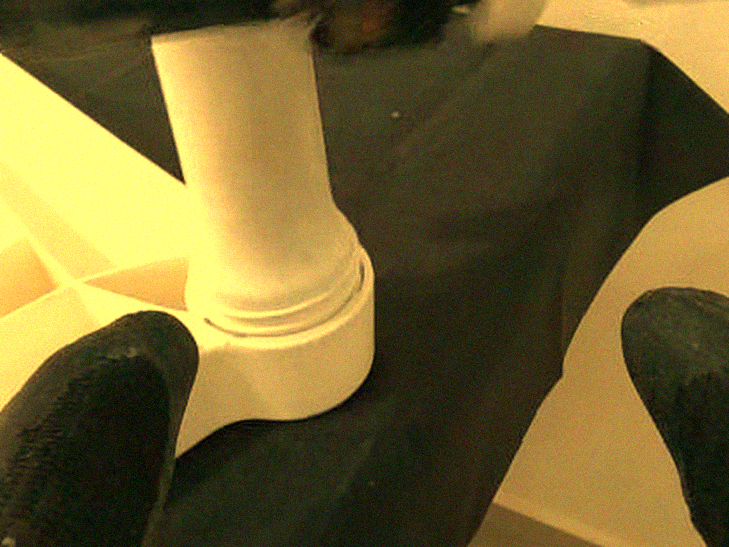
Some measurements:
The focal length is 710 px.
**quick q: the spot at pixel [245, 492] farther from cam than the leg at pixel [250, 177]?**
Yes

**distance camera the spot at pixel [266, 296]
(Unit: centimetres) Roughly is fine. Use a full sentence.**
The distance from the camera to the spot at pixel [266, 296] is 21 cm.

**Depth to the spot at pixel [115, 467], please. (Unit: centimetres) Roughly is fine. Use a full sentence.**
The spot at pixel [115, 467] has a depth from the camera of 7 cm.

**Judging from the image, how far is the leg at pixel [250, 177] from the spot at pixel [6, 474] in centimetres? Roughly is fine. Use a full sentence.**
The estimated distance from the spot at pixel [6, 474] to the leg at pixel [250, 177] is 13 cm.

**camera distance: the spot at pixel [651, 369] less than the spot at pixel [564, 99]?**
Yes

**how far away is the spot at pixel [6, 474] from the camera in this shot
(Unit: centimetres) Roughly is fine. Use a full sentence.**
The z-distance from the camera to the spot at pixel [6, 474] is 7 cm.

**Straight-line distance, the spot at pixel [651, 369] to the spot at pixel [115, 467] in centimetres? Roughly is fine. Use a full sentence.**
The spot at pixel [651, 369] and the spot at pixel [115, 467] sit about 7 cm from each other.

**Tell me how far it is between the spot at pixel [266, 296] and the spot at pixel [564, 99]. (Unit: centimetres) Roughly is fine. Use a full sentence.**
The spot at pixel [266, 296] and the spot at pixel [564, 99] sit about 27 cm from each other.

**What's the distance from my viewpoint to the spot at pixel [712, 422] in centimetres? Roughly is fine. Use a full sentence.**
The camera sees the spot at pixel [712, 422] at a depth of 8 cm.

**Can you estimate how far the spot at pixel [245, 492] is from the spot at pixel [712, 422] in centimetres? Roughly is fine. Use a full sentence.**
The distance from the spot at pixel [712, 422] to the spot at pixel [245, 492] is 17 cm.

